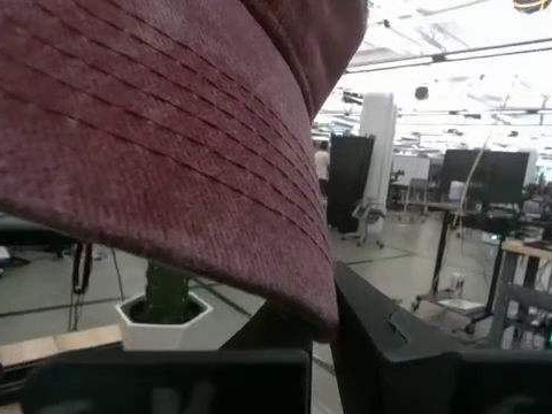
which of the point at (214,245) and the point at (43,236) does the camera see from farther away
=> point at (43,236)
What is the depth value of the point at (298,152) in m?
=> 0.088
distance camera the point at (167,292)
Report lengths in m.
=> 0.560
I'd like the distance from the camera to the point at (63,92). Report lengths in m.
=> 0.060
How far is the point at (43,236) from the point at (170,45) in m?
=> 1.131
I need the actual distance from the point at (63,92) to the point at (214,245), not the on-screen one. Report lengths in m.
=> 0.035
